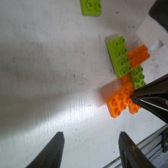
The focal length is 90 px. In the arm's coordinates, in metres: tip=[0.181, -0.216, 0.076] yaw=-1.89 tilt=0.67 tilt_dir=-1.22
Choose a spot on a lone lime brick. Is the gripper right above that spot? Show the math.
Lone lime brick: pixel (90, 8)
Spot straight below the gripper: (70, 115)
Error right in the picture ~ 0.028 m
Error up in the picture ~ 0.149 m
Picture right, in the arm's axes = (cos(yaw), sin(yaw)) = (cos(-1.89), sin(-1.89)) = (-0.314, -0.949)
Picture up, in the arm's axes = (-sin(yaw), cos(yaw)) = (0.949, -0.314)
Move = error right * picture right + error up * picture up = 0.028 * (-0.314, -0.949) + 0.149 * (0.949, -0.314) = (0.133, -0.073) m
New position = tip + move = (0.181, -0.216) + (0.133, -0.073) = (0.314, -0.289) m
Distance to move = sqrt(0.133**2 + (-0.073)**2) = 0.152 m
Lined up (within 0.02 m)? 0.152 >= 0.02, so no
